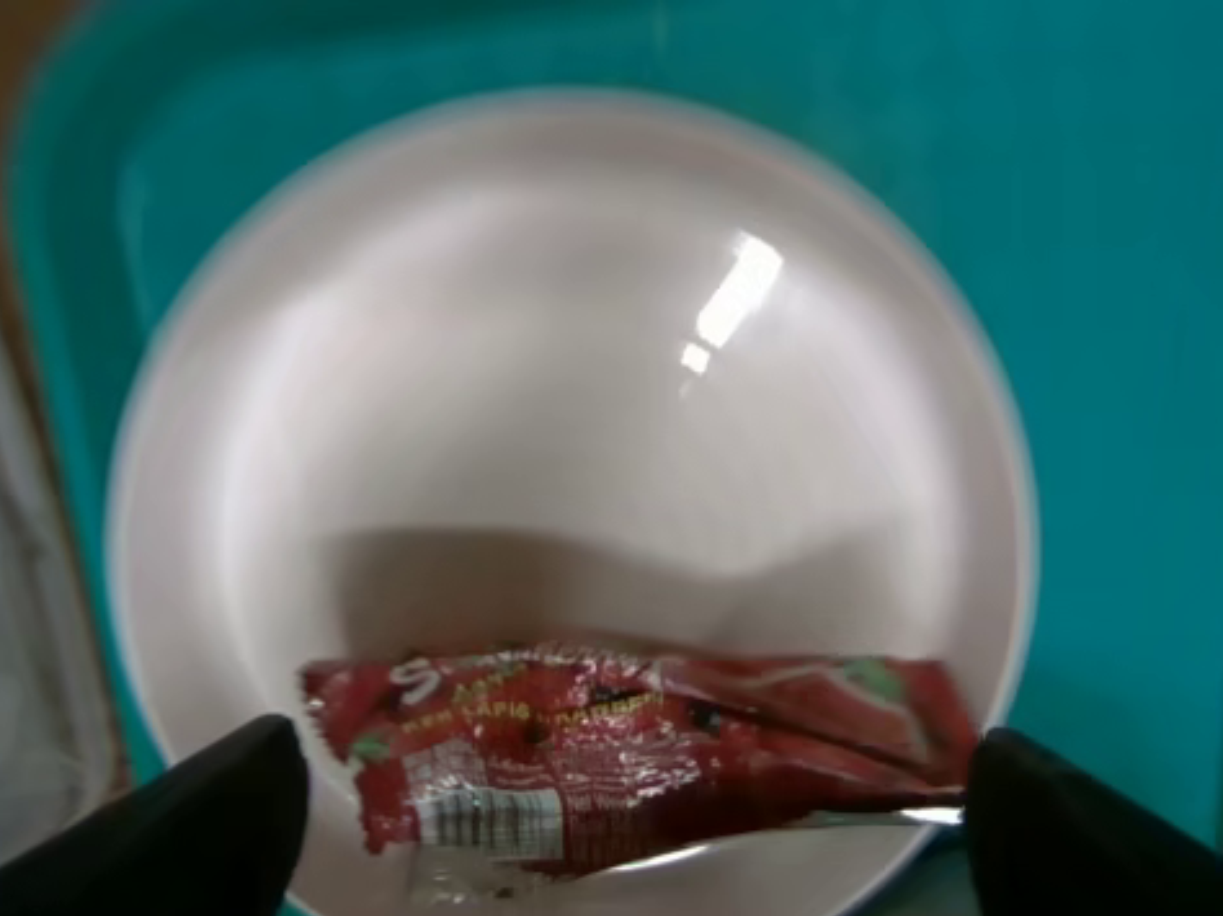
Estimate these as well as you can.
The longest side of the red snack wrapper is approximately 12.9 cm.
